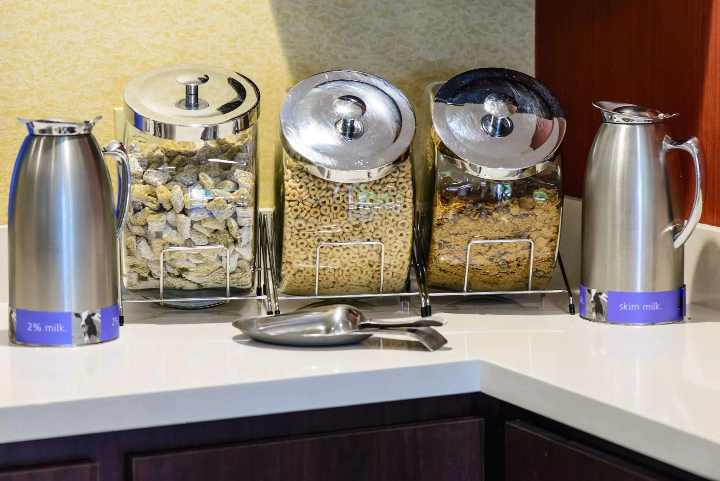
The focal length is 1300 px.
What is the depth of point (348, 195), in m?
1.637
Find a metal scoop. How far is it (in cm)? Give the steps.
Position in the image: (336, 327)
Endpoints: (232, 324), (443, 324)
Size in the image = 443 − 232 = 211 px
Physical size ≈ 24.8 cm
Distance = focal length × physical size / size in the image = 1300 × 24.8 / 211 = 152.8 cm
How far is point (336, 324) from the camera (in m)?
1.543
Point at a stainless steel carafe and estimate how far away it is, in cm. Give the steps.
Position in the image: (64, 236)
Endpoints: (62, 344), (66, 119)
Size in the image = √((66 − 62)² + (344 − 119)²) = 225 px
Physical size ≈ 26.3 cm
Distance = focal length × physical size / size in the image = 1300 × 26.3 / 225 = 152.0 cm
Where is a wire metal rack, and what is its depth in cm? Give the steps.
Position in the image: (273, 274)
Endpoints: (122, 274), (564, 274)
Size in the image = 564 − 122 = 442 px
Physical size ≈ 59.2 cm
Distance = focal length × physical size / size in the image = 1300 × 59.2 / 442 = 174.1 cm
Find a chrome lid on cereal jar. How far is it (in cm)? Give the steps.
Position in the image: (191, 102)
Endpoints: (124, 101), (258, 104)
Size in the image = √((258 − 124)² + (104 − 101)²) = 134 px
Physical size ≈ 16.8 cm
Distance = focal length × physical size / size in the image = 1300 × 16.8 / 134 = 163.0 cm
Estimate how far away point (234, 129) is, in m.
1.617
